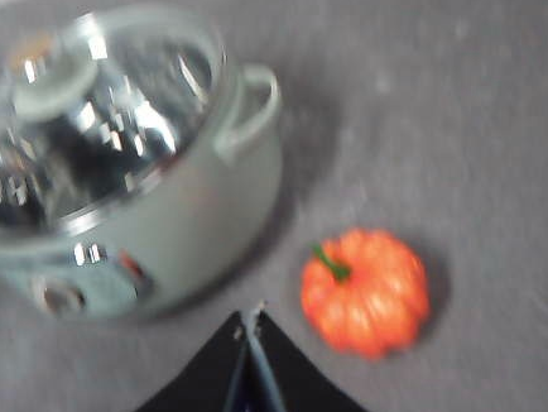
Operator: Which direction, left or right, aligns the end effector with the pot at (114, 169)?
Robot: That's left.
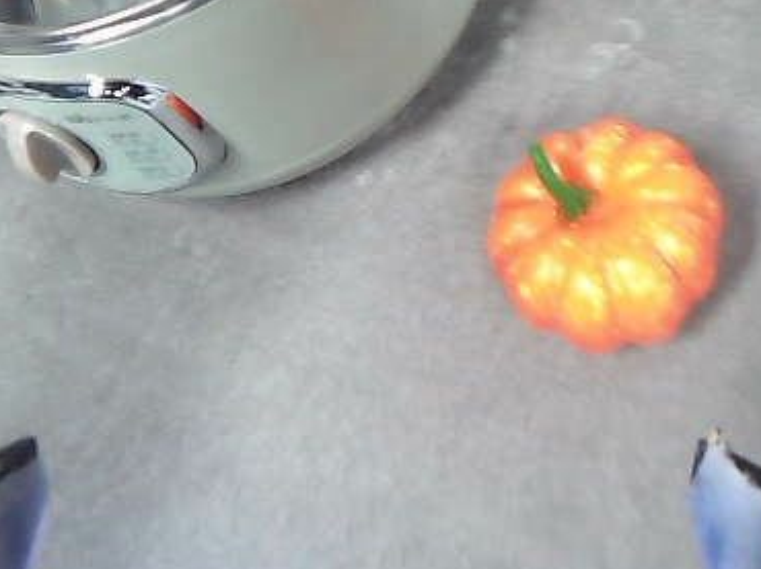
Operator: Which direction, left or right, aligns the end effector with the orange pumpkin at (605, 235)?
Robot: That's right.
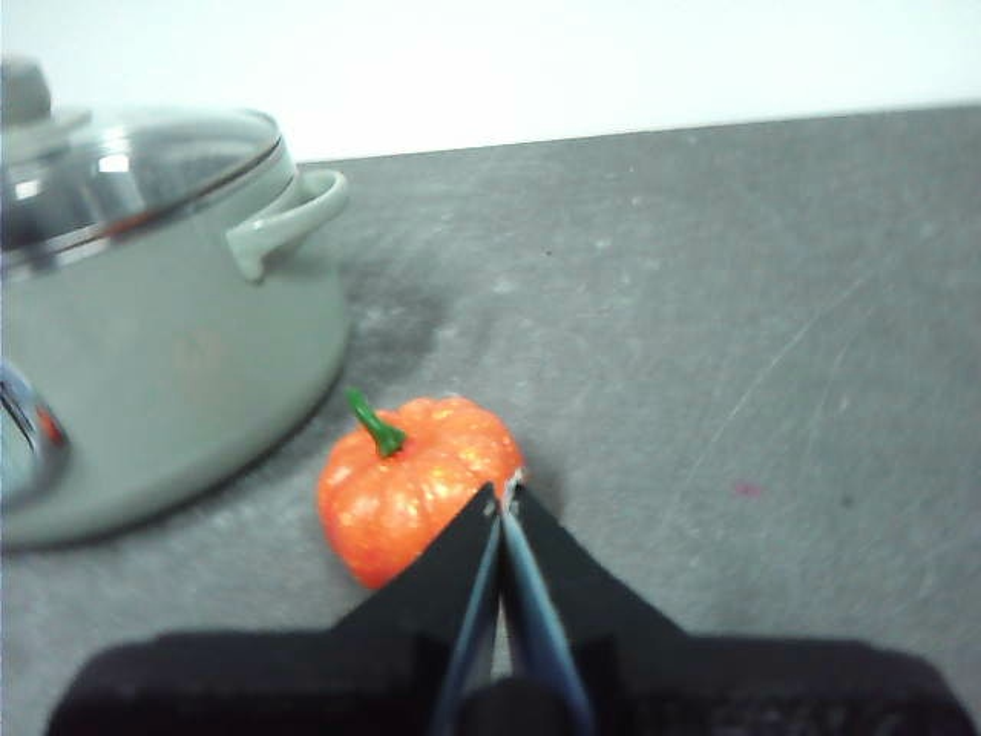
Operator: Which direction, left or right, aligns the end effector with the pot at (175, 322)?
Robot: That's left.
